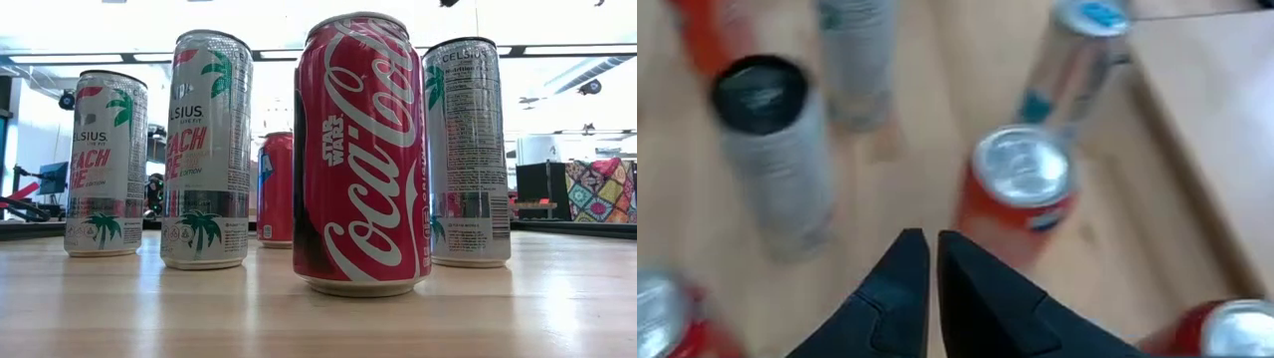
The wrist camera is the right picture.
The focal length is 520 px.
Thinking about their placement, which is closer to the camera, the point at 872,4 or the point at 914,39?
the point at 872,4

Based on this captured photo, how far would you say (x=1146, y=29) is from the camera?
0.478 m

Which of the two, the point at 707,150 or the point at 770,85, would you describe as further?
the point at 707,150

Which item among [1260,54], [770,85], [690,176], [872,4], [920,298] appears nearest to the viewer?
[920,298]

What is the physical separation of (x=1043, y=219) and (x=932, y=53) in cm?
26.8

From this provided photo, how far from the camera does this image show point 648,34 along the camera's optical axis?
1.547ft

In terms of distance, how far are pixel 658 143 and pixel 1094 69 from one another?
1.143 feet

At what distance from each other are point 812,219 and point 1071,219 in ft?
0.668

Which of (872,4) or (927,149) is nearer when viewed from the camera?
(872,4)

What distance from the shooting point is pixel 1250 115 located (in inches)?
17.14

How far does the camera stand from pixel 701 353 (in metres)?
0.231

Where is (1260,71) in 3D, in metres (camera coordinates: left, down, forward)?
(-0.255, -0.091, 0.464)

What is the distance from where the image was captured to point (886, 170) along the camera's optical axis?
42.1 centimetres

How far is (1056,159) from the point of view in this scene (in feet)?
0.963

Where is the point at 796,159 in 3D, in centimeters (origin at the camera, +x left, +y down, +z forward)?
(8.5, -1.1, 26.7)

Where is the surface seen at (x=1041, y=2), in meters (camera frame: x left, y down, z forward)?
(-0.089, -0.187, 0.556)

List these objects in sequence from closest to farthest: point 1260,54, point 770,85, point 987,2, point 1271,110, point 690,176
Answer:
point 770,85 < point 690,176 < point 1271,110 < point 1260,54 < point 987,2

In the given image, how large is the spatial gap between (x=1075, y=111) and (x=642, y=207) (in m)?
0.339

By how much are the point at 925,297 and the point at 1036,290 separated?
0.054 ft

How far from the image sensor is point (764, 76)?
0.845 feet

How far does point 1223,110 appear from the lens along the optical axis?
0.436m

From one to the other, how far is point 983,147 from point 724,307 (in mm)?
211

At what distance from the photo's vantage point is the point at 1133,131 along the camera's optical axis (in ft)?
1.550
